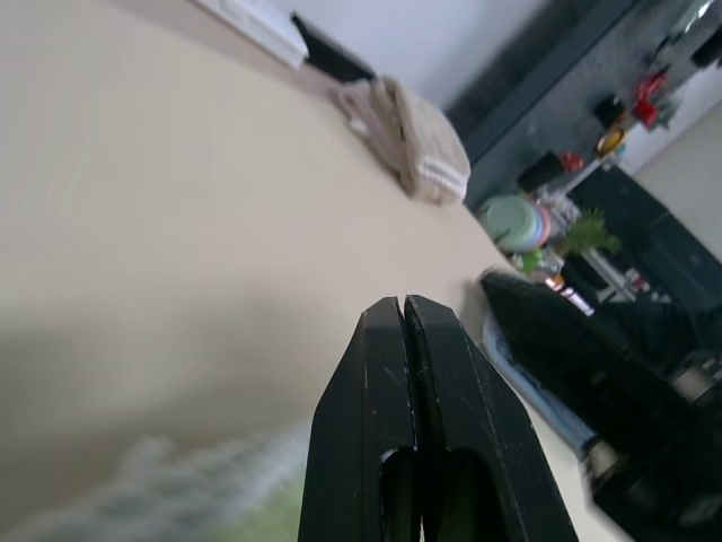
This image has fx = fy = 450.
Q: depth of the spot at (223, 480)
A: 14 centimeters
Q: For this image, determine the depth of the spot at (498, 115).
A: 100 centimeters
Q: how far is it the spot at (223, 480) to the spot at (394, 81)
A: 51 centimeters
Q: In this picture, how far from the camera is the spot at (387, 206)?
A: 45 centimeters
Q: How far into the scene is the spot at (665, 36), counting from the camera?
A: 106 centimeters
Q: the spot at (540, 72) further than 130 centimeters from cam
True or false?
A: False
